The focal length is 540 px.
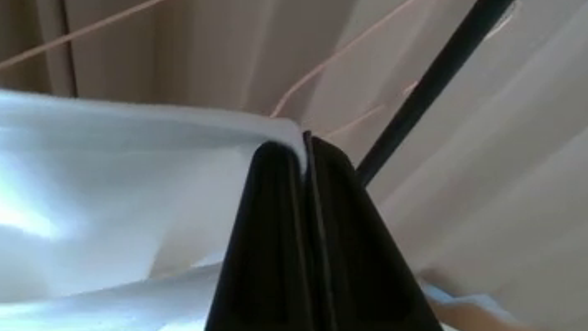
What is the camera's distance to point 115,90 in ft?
3.085

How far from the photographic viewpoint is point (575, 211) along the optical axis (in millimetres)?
1037

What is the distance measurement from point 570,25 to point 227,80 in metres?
0.504

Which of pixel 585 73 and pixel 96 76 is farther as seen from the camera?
pixel 96 76

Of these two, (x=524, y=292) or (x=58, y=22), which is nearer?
(x=58, y=22)

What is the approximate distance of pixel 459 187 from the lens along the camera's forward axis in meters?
1.048

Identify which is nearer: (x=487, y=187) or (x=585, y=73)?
(x=585, y=73)

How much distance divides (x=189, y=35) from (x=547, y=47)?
1.629ft

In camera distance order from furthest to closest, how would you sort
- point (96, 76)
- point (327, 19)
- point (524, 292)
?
point (524, 292), point (96, 76), point (327, 19)

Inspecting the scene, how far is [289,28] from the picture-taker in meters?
0.791

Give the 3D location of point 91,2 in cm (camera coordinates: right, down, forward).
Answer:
(-29.0, -23.5, 76.7)

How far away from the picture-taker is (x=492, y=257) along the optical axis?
1267mm

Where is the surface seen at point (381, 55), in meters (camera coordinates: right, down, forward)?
(0.132, -0.166, 0.832)

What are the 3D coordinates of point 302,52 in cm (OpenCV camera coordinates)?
(1.2, -16.8, 81.0)

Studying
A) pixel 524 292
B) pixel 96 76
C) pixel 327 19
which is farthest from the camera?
pixel 524 292

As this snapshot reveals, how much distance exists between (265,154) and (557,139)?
2.801ft

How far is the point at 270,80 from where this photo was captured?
2.950 feet

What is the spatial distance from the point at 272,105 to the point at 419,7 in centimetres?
30.5

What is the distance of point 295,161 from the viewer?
121 mm

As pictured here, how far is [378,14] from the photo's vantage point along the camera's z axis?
722 millimetres

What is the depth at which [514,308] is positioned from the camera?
1.501 m

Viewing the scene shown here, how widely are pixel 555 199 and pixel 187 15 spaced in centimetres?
72.5

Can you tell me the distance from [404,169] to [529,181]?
0.212m
